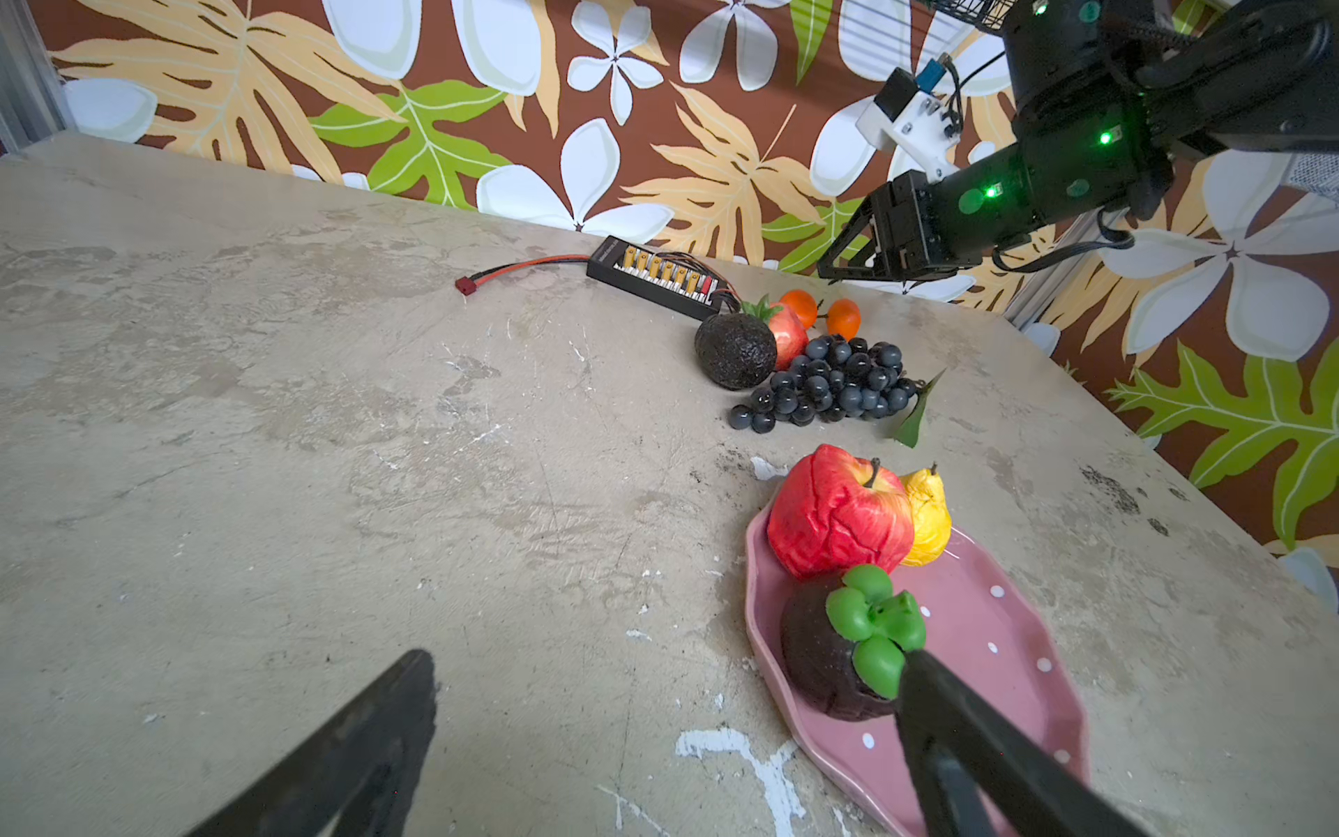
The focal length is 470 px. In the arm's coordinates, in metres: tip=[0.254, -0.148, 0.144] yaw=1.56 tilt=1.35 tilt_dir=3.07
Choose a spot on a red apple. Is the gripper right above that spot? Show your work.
Red apple: pixel (839, 521)
Going straight down, the gripper lands at: (566, 835)
Gap right in the image ≈ 0.109 m
Gap up in the image ≈ 0.108 m
Image right, in the arm's axes = (cos(yaw), sin(yaw)) = (cos(1.56), sin(1.56)) = (0.011, 1.000)
Image up, in the arm's axes = (-sin(yaw), cos(yaw)) = (-1.000, 0.011)
Move = gap right × image right + gap up × image up = 0.109 × (0.011, 1.000) + 0.108 × (-1.000, 0.011) = (-0.107, 0.110) m
Target = tip + move = (0.254, -0.148) + (-0.107, 0.110) = (0.147, -0.038) m
Length of the move = √((-0.107)² + 0.110²) = 0.153 m
Lined up (within 0.02 m)? 0.153 ≥ 0.02, so no
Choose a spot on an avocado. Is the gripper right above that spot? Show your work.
Avocado: pixel (736, 344)
Going straight down, the gripper lands at: (566, 835)
Gap right in the image ≈ 0.080 m
Gap up in the image ≈ 0.272 m
Image right, in the arm's axes = (cos(yaw), sin(yaw)) = (cos(1.56), sin(1.56)) = (0.011, 1.000)
Image up, in the arm's axes = (-sin(yaw), cos(yaw)) = (-1.000, 0.011)
Move = gap right × image right + gap up × image up = 0.080 × (0.011, 1.000) + 0.272 × (-1.000, 0.011) = (-0.271, 0.083) m
Target = tip + move = (0.254, -0.148) + (-0.271, 0.083) = (-0.017, -0.065) m
Length of the move = √((-0.271)² + 0.083²) = 0.283 m
Lined up (within 0.02 m)? 0.283 ≥ 0.02, so no
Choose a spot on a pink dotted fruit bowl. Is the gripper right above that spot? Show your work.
Pink dotted fruit bowl: pixel (987, 637)
Going straight down, the gripper lands at: (566, 835)
Gap right in the image ≈ 0.239 m
Gap up in the image ≈ 0.096 m
Image right, in the arm's axes = (cos(yaw), sin(yaw)) = (cos(1.56), sin(1.56)) = (0.011, 1.000)
Image up, in the arm's axes = (-sin(yaw), cos(yaw)) = (-1.000, 0.011)
Move = gap right × image right + gap up × image up = 0.239 × (0.011, 1.000) + 0.096 × (-1.000, 0.011) = (-0.093, 0.240) m
Target = tip + move = (0.254, -0.148) + (-0.093, 0.240) = (0.161, 0.092) m
Length of the move = √((-0.093)² + 0.240²) = 0.257 m
Lined up (within 0.02 m)? 0.257 ≥ 0.02, so no
